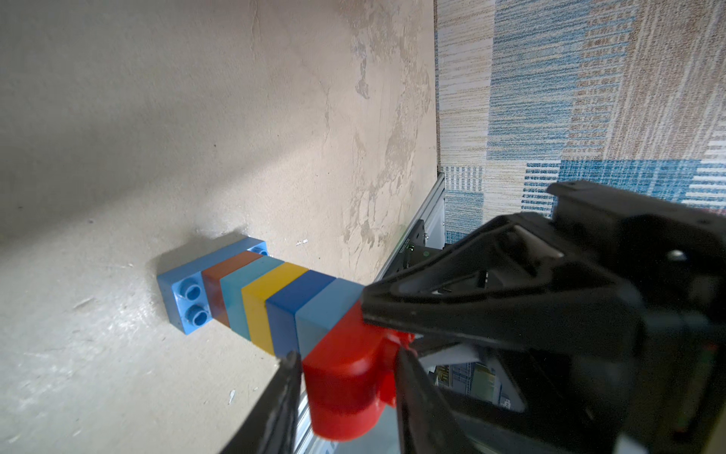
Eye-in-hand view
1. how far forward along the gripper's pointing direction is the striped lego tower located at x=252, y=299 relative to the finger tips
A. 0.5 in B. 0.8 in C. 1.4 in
C.
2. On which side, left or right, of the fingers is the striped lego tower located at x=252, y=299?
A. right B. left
B.
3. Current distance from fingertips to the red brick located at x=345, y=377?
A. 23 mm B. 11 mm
B.
